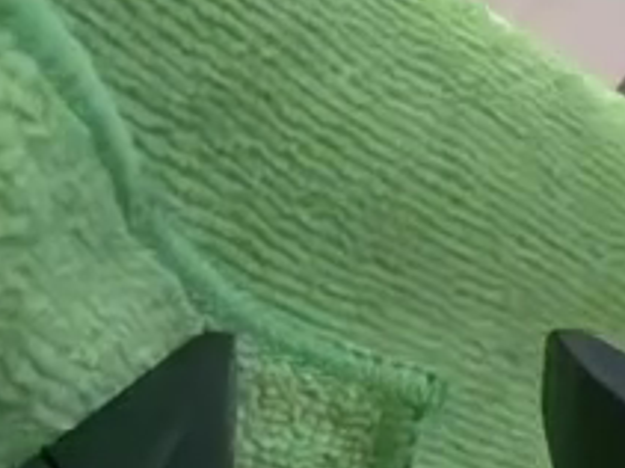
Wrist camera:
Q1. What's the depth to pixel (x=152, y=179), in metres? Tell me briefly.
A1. 0.109m or so.

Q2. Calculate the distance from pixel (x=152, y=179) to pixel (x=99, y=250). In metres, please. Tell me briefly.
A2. The distance is about 0.011m.

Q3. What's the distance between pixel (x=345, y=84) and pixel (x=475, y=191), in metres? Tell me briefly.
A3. It comes to 0.026m.

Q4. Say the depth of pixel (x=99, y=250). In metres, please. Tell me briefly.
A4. It's about 0.102m away.

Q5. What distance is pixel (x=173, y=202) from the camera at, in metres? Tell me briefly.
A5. The camera is 0.111m from pixel (x=173, y=202).

